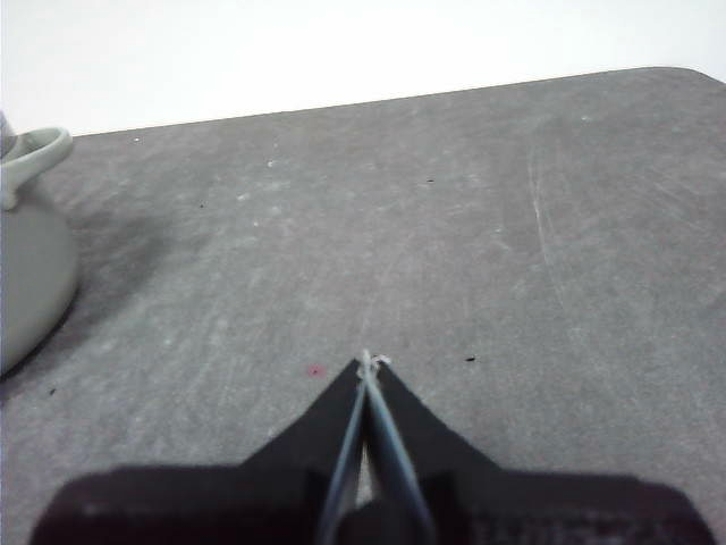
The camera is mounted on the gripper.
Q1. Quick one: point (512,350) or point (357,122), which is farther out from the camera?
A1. Looks like point (357,122).

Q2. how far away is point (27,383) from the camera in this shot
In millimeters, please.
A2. I'd say 314 millimetres.

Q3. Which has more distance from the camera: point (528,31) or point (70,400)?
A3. I think point (528,31).

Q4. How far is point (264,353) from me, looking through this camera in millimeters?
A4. Estimated at 312 millimetres.

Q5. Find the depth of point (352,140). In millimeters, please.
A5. It's about 600 millimetres away.

